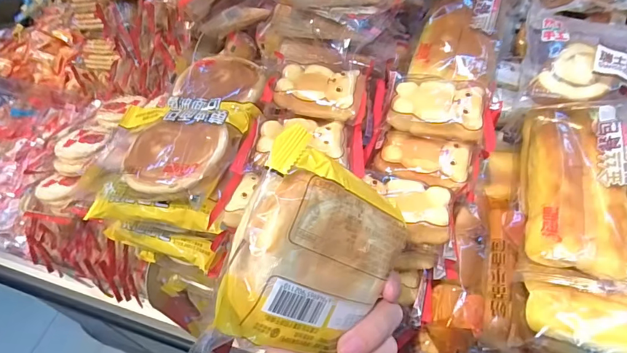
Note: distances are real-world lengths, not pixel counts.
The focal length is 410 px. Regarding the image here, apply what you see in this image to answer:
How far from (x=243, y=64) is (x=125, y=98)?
0.269 meters

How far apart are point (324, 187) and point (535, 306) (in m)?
0.221

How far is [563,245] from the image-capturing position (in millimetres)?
313

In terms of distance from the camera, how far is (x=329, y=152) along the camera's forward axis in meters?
0.342

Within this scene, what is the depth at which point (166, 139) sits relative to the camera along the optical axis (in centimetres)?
38.6

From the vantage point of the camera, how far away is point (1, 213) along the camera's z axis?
25.65 inches

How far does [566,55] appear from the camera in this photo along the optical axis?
406 millimetres

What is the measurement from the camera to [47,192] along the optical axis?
1.746 ft

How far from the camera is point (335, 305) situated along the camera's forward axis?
8.60 inches

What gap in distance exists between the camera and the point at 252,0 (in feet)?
1.463

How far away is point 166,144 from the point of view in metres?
0.385

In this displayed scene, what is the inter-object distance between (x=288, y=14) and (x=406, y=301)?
0.959 ft

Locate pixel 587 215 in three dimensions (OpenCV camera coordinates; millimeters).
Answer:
(220, 31, 324)

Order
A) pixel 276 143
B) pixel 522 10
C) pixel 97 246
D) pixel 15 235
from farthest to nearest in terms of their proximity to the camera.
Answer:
1. pixel 15 235
2. pixel 97 246
3. pixel 522 10
4. pixel 276 143

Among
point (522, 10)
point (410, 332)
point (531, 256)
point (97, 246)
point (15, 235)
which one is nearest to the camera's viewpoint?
point (531, 256)

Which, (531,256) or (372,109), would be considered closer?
(531,256)

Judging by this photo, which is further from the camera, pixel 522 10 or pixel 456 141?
pixel 522 10

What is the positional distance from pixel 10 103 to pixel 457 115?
0.835 m

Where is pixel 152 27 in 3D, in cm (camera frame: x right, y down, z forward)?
(-21.9, -20.2, 55.2)

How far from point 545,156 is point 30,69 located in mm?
834

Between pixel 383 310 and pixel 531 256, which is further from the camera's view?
pixel 531 256

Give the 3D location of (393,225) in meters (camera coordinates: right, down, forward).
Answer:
(0.048, 0.029, 0.243)

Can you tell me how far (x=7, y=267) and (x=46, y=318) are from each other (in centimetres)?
69.9
